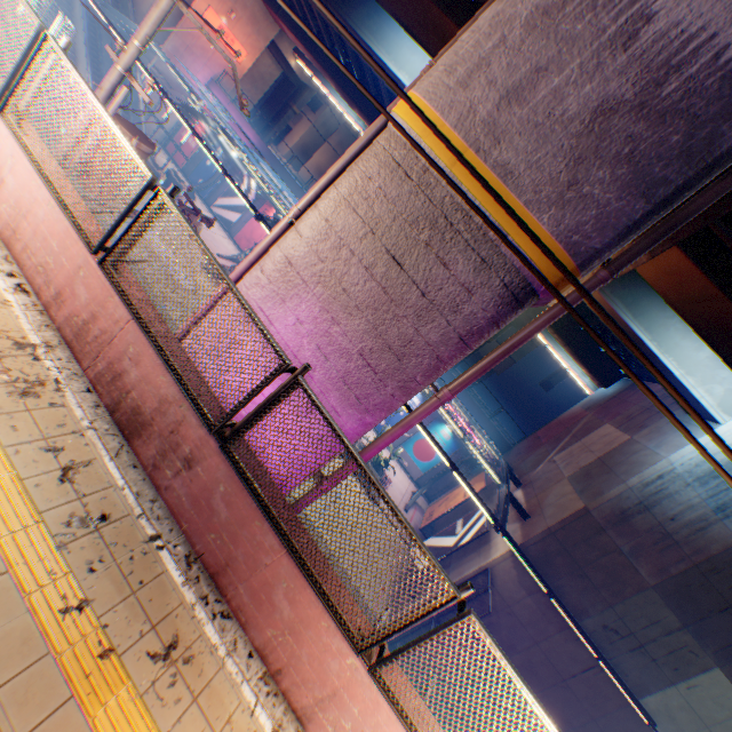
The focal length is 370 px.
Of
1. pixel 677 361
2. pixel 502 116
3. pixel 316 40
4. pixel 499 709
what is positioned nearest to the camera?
pixel 316 40

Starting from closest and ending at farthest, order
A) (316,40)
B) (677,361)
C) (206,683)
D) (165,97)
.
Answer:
(316,40) < (206,683) < (677,361) < (165,97)

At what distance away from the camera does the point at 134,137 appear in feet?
24.6

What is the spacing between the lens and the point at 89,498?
11.6ft

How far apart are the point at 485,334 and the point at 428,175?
2.15m

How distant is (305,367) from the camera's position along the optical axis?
11.8ft

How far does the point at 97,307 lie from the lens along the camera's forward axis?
13.9ft

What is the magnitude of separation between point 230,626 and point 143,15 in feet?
131

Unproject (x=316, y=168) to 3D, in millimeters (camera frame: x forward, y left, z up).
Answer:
(50156, 6818, 27037)

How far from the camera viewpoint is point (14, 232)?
15.1ft

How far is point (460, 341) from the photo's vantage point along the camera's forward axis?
4.68m

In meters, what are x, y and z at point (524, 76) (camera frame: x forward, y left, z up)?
(4.24, -1.84, 3.36)

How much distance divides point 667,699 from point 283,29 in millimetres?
44507

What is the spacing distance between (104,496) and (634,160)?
6.55 m

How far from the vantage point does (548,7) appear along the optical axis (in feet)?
13.6

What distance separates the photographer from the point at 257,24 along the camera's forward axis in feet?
96.1

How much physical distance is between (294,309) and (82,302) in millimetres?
2502

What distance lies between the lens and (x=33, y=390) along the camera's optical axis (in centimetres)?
379

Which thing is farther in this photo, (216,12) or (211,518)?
(216,12)

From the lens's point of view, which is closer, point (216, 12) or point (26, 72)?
point (26, 72)

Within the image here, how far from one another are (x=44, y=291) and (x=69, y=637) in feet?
12.5

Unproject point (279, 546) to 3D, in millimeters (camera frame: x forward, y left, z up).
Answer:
(3643, 859, -1793)

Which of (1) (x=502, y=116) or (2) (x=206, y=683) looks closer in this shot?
(2) (x=206, y=683)
